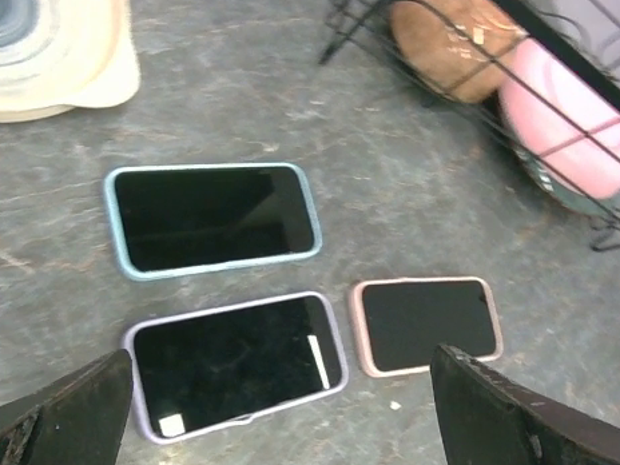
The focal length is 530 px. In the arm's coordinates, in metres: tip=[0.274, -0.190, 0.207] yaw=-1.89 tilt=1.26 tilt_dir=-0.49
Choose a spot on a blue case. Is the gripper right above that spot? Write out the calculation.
Blue case: pixel (128, 269)
Where the gripper would land: (132, 426)
Error right in the image: about -0.013 m
Error up in the image: about 0.095 m
Image right, in the arm's axes = (cos(yaw), sin(yaw)) = (cos(-1.89), sin(-1.89)) = (-0.314, -0.949)
Image up, in the arm's axes = (-sin(yaw), cos(yaw)) = (0.949, -0.314)
Move = error right * image right + error up * image up = -0.013 * (-0.314, -0.949) + 0.095 * (0.949, -0.314) = (0.094, -0.017) m
Goal = tip + move = (0.274, -0.190) + (0.094, -0.017) = (0.368, -0.207) m
Length of the move = sqrt(0.094^2 + (-0.017)^2) = 0.096 m
Lined up (within 0.02 m)? 0.096 >= 0.02, so no
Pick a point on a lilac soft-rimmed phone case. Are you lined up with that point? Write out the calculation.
Lilac soft-rimmed phone case: pixel (140, 409)
Where the gripper would land: (132, 426)
Error right in the image: about 0.002 m
Error up in the image: about 0.009 m
Image right, in the arm's axes = (cos(yaw), sin(yaw)) = (cos(-1.89), sin(-1.89)) = (-0.314, -0.949)
Image up, in the arm's axes = (-sin(yaw), cos(yaw)) = (0.949, -0.314)
Move = error right * image right + error up * image up = 0.002 * (-0.314, -0.949) + 0.009 * (0.949, -0.314) = (0.008, -0.005) m
Goal = tip + move = (0.274, -0.190) + (0.008, -0.005) = (0.282, -0.195) m
Length of the move = sqrt(0.008^2 + (-0.005)^2) = 0.009 m
Lined up (within 0.02 m)? 0.009 < 0.02, so yes
